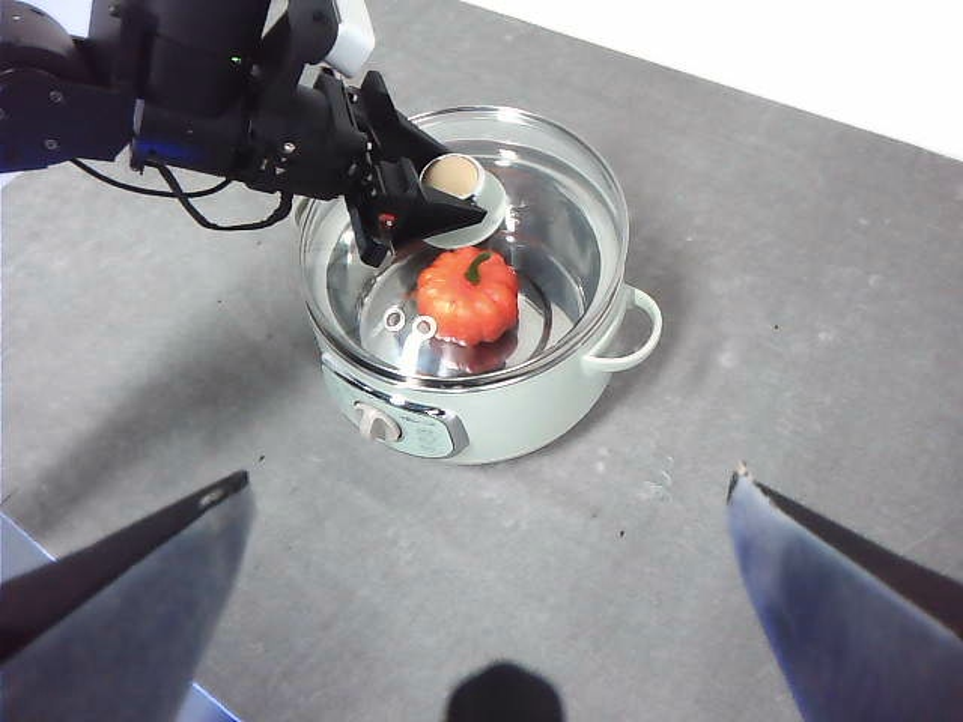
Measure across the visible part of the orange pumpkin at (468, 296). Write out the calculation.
Real span ≈ 7.7 cm
Endpoints: (417, 296), (516, 296)
Span in the image = 516 - 417 = 99 px
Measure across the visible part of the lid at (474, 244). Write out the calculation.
Real span ≈ 23.7 cm
Endpoints: (303, 271), (626, 222)
Span in the image = sqrt((626 - 303)^2 + (271 - 222)^2) = 327 px
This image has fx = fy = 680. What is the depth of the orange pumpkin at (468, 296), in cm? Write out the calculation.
Depth = focal length * real span / span in the image = 680 * 7.7 / 99 = 52.9 cm
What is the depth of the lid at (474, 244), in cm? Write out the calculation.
Depth = focal length * real span / span in the image = 680 * 23.7 / 327 = 49.3 cm
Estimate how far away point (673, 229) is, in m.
0.676
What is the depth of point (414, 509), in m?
0.535
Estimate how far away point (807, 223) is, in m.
0.669
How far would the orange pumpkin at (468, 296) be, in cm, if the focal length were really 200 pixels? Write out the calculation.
Depth = focal length * real span / span in the image = 200 * 7.7 / 99 = 15.6 cm
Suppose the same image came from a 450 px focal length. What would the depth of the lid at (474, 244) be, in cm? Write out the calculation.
Depth = focal length * real span / span in the image = 450 * 23.7 / 327 = 32.6 cm
